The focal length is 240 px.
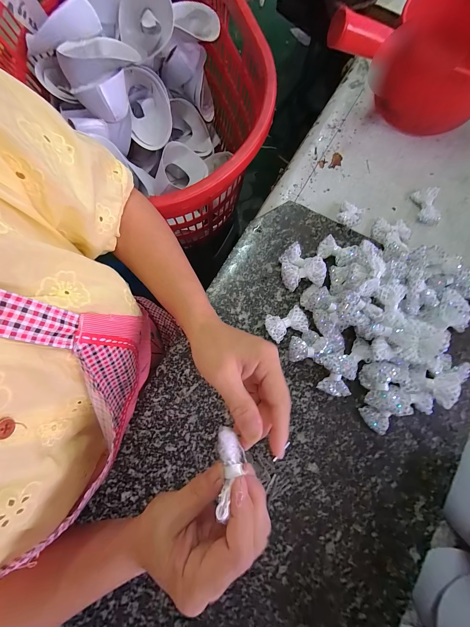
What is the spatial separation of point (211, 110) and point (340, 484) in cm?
86.3

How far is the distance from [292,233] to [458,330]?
0.851 ft

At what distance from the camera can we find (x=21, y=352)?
0.15 metres

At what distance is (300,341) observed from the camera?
306 millimetres

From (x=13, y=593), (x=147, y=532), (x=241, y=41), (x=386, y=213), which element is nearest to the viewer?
(x=147, y=532)

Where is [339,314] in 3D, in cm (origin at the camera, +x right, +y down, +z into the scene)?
(12.8, 0.1, 29.3)

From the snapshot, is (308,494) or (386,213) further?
(386,213)

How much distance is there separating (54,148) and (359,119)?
0.48m

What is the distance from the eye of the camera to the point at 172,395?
0.31 m

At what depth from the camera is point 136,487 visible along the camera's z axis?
0.959ft

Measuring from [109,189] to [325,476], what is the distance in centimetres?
39.3

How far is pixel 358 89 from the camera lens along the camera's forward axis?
435 mm

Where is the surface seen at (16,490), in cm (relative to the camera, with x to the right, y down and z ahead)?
(-14.5, 11.7, 16.0)

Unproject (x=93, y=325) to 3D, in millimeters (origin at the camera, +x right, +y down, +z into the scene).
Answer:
(-112, 9, 190)

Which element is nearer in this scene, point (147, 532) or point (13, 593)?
point (147, 532)

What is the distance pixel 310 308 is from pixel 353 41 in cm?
36.1

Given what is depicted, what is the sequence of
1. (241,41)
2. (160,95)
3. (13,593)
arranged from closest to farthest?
1. (13,593)
2. (241,41)
3. (160,95)

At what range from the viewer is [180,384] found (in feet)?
1.04

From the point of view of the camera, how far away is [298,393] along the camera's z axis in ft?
1.02

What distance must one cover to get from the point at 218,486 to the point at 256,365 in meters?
0.09

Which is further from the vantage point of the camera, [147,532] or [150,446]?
[150,446]

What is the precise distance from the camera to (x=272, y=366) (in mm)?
181

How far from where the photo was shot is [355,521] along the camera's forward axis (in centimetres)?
28.3
